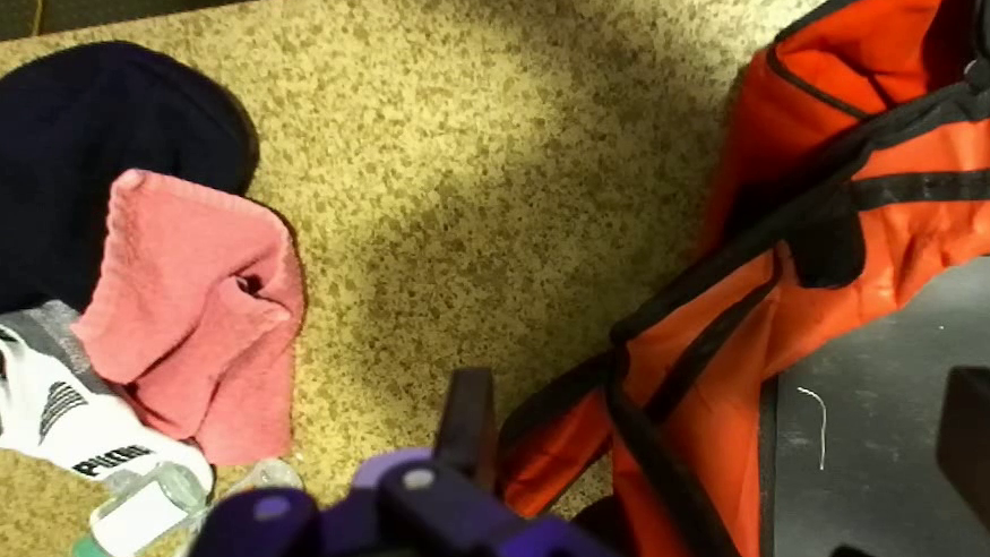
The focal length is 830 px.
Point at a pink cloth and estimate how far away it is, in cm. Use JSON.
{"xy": [186, 326], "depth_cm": 46.8}
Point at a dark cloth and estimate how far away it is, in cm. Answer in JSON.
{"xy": [101, 111], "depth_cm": 43.9}
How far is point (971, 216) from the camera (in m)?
0.332
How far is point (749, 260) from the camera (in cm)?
35.7
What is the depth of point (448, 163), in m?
0.465
